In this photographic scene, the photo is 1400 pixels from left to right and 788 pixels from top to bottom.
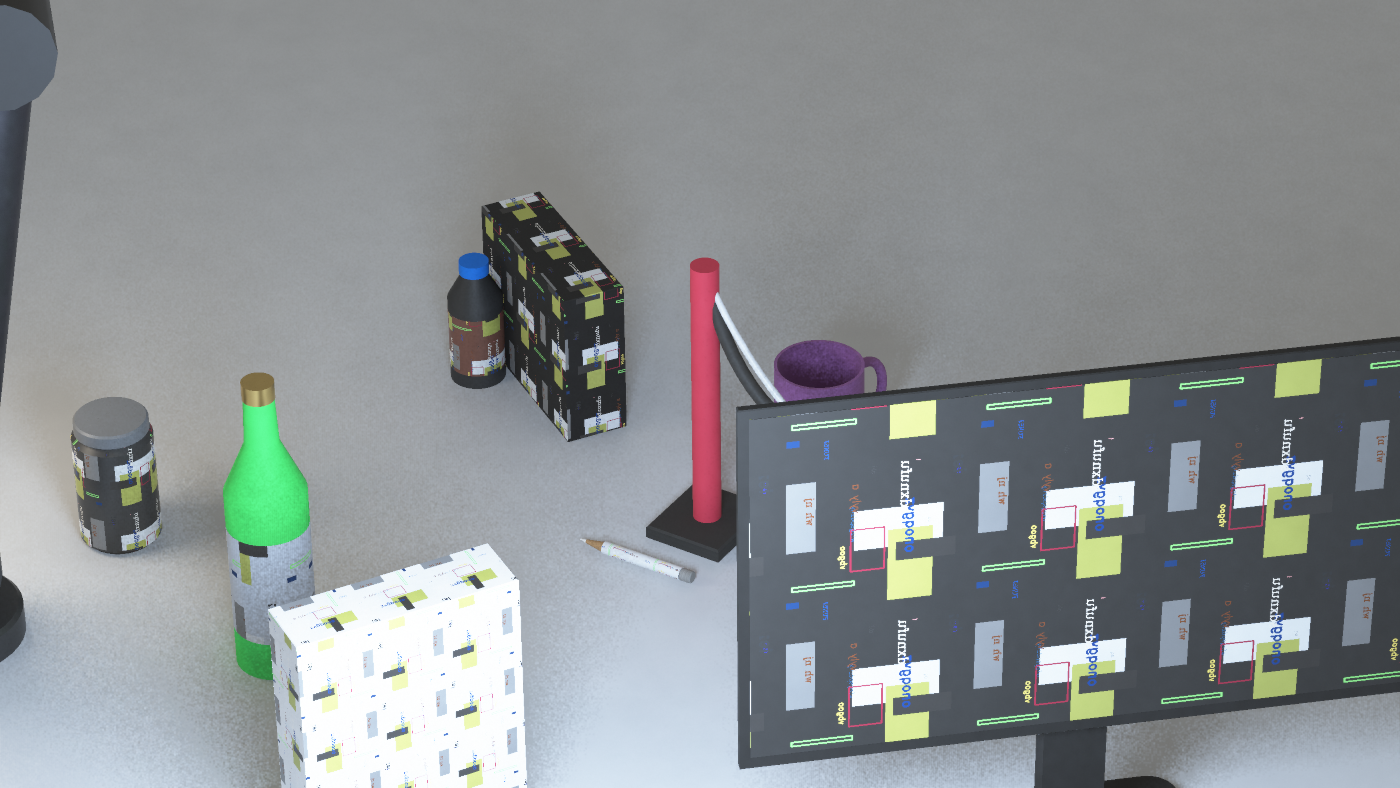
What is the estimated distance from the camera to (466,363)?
453.8 cm

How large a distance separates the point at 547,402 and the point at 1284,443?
0.994 metres

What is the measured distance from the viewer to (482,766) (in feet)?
12.637

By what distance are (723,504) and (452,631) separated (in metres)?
0.642

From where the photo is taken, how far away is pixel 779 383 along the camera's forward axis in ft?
14.368

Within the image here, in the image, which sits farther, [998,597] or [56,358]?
[56,358]

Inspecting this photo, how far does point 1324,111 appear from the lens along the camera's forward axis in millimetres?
4995

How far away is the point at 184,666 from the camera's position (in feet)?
13.695

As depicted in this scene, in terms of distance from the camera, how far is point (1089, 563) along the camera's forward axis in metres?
3.760

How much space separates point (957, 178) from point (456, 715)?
1278mm

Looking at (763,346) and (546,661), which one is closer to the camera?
(546,661)

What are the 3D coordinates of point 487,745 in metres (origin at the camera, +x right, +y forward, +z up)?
(-0.179, 3.842, -0.296)

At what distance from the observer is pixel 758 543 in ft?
12.106

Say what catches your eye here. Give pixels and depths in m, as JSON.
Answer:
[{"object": "bottle", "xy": [264, 528], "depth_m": 4.062}]

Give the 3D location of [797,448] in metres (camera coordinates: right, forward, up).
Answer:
(0.078, 3.645, -0.044)

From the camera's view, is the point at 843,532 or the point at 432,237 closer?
the point at 843,532

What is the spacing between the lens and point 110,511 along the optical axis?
428.8cm

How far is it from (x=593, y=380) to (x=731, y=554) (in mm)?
251
